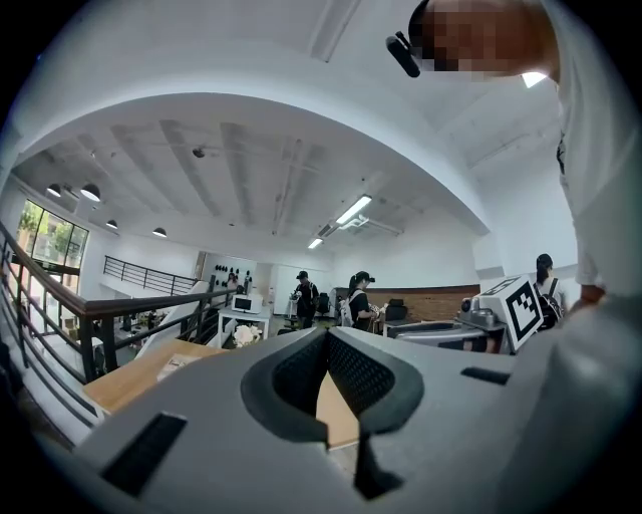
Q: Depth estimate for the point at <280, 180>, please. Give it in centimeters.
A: 320.3 cm
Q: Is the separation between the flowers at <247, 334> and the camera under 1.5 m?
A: Yes
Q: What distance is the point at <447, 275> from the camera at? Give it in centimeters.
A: 233.7 cm
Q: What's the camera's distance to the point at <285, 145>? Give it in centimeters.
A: 217.2 cm
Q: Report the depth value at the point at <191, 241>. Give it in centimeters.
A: 508.6 cm
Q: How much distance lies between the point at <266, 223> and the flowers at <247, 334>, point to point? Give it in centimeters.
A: 554.9 cm
